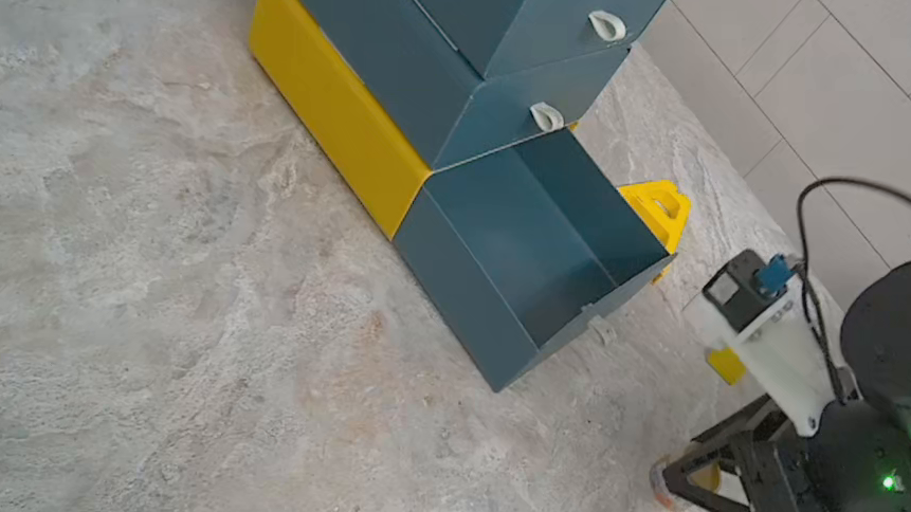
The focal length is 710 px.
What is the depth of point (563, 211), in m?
0.60
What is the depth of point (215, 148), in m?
0.47
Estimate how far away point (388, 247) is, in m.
0.49
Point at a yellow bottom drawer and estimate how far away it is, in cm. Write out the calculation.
Position in the image: (342, 114)
Endpoints: (257, 2), (409, 205)
Apparent size = sqrt((409 - 257)^2 + (205 - 2)^2) = 254 px
Physical size: about 18.3 cm
Depth = focal length * physical size / apparent size = 710 * 18.3 / 254 = 51.2 cm
